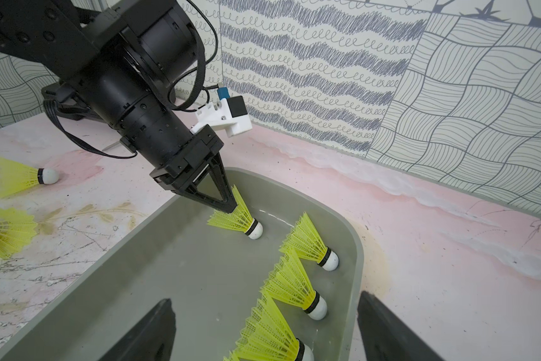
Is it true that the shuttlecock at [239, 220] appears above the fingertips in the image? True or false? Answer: true
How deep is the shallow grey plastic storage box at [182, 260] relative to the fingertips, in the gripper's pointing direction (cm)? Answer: 16.1 cm
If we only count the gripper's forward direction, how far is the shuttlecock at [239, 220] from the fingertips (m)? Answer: 0.201 m
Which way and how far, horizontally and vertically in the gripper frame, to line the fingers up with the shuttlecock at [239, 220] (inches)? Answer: left by 1.6 in, down by 3.8 in
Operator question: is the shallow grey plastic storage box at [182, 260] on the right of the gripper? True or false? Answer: false
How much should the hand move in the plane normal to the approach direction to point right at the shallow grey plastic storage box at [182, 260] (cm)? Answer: left by 11.8 cm, down by 13.2 cm
